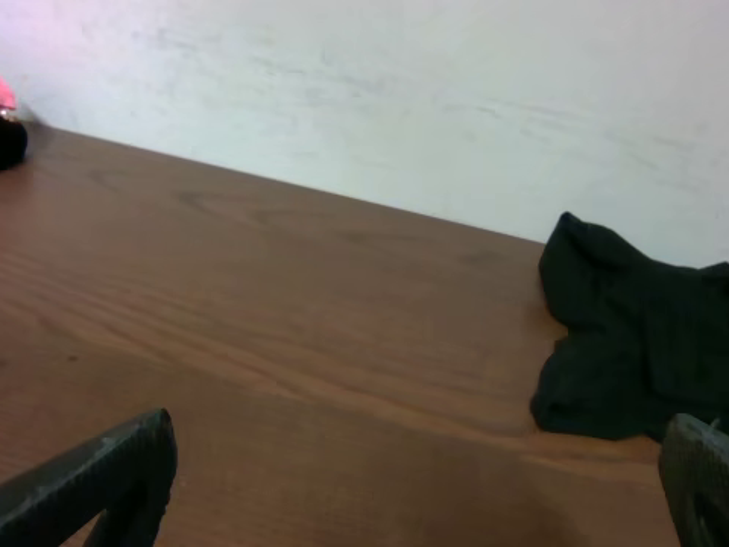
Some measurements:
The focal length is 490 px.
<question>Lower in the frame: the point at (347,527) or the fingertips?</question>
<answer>the point at (347,527)</answer>
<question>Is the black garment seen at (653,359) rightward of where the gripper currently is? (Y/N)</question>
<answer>Y</answer>
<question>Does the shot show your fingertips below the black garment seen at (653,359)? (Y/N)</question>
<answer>Y</answer>
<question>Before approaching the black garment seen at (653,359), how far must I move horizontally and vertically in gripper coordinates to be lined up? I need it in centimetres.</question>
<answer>right by 18.4 centimeters, down by 15.3 centimeters</answer>
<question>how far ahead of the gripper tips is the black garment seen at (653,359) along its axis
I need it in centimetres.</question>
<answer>approximately 25.3 centimeters</answer>
